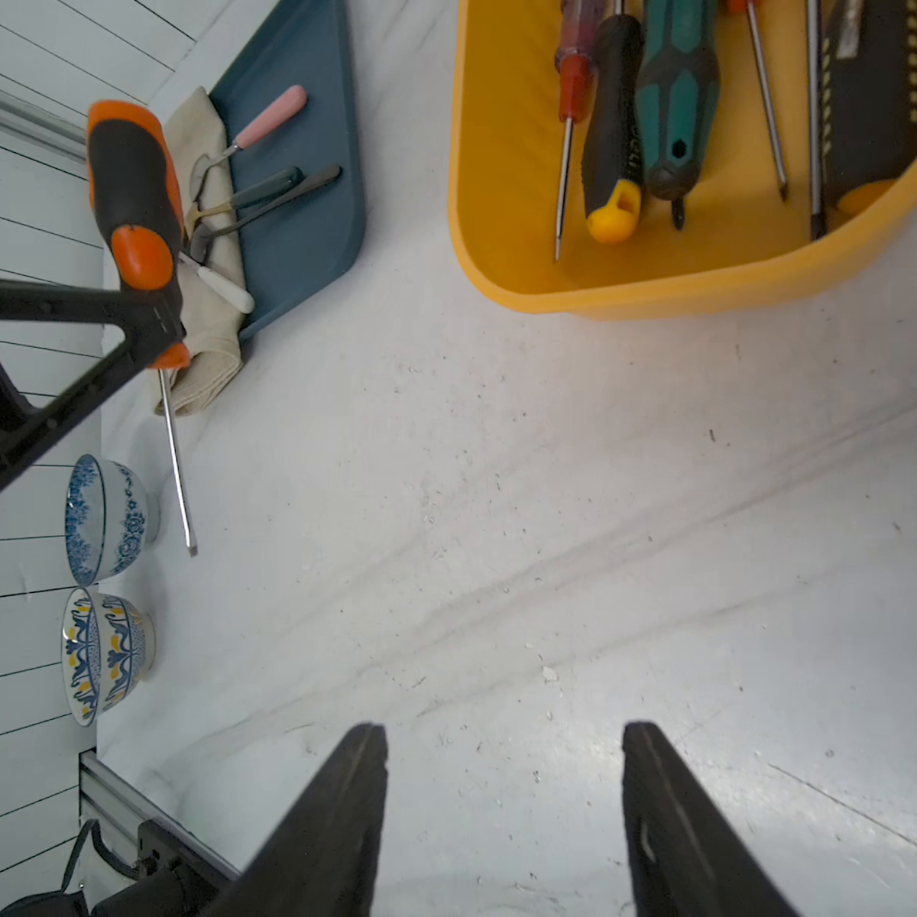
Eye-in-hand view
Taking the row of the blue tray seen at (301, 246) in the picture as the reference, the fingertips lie below it.
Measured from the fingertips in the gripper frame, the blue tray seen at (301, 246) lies 153 mm left, 49 mm up and 347 mm forward.
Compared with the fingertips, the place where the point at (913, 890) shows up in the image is lower.
